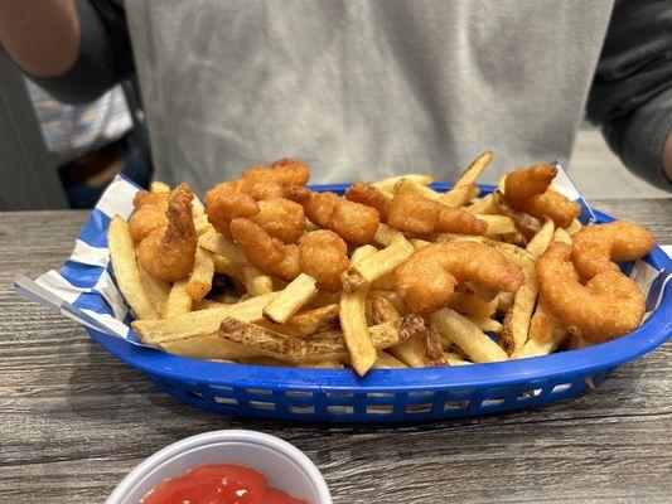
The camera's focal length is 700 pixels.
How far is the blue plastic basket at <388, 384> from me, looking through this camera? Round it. approx. 11 in
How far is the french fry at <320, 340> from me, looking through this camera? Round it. approx. 12 in
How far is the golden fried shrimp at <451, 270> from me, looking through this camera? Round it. approx. 12 in
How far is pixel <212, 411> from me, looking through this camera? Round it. approx. 13 in
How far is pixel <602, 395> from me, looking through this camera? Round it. approx. 13 in
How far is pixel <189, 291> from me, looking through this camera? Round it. approx. 13 in
